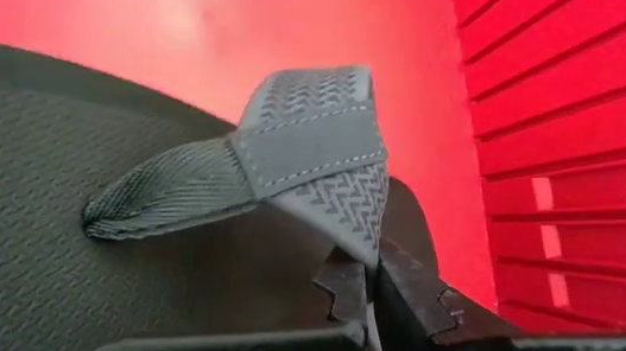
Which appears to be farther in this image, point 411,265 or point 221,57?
point 221,57

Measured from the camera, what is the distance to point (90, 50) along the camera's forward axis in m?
0.240

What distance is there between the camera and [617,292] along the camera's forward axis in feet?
0.649

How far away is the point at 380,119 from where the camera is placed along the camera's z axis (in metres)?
0.284

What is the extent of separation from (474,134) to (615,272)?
0.137 metres

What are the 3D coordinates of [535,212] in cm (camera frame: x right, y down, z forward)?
(15.0, 2.5, 24.9)

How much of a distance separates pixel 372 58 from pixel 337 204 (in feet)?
0.735

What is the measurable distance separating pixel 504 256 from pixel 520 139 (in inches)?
3.46

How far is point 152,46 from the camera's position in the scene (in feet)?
0.821

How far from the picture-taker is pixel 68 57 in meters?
0.236

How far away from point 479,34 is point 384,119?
9.9 cm

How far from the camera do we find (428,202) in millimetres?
285

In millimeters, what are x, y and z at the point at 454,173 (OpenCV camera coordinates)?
(110, -1, 293)

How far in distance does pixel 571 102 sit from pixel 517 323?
0.157 m

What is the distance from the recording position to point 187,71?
254mm

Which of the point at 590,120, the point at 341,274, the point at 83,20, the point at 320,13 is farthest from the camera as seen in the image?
the point at 320,13

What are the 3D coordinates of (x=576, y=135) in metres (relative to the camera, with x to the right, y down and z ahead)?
(0.156, -0.024, 0.218)

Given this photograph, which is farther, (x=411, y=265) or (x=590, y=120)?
(x=590, y=120)

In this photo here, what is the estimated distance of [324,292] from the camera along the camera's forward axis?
7.1 centimetres

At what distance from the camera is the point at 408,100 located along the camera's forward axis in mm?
292

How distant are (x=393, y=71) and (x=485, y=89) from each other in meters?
0.071

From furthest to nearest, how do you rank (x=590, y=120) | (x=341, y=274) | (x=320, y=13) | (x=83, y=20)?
1. (x=320, y=13)
2. (x=83, y=20)
3. (x=590, y=120)
4. (x=341, y=274)

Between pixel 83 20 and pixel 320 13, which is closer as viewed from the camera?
pixel 83 20
